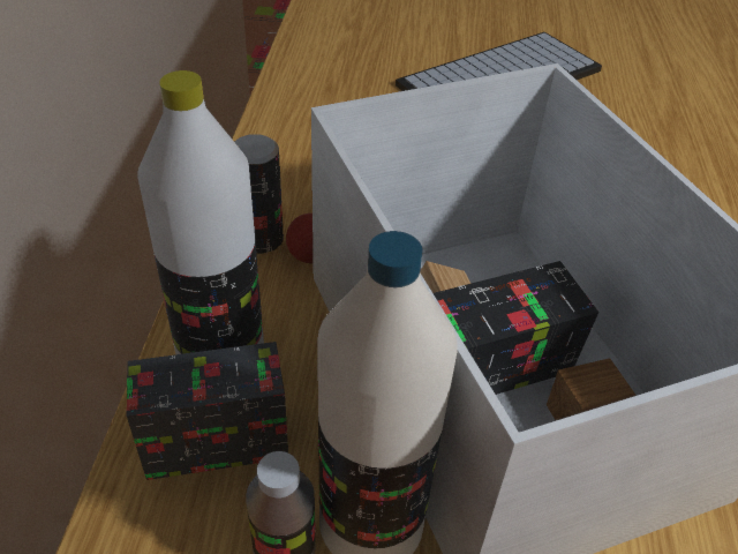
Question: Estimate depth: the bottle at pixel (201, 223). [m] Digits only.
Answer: 0.579

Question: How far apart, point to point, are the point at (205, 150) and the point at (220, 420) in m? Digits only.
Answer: 0.221

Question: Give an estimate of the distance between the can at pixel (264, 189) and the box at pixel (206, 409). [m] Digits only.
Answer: 0.283

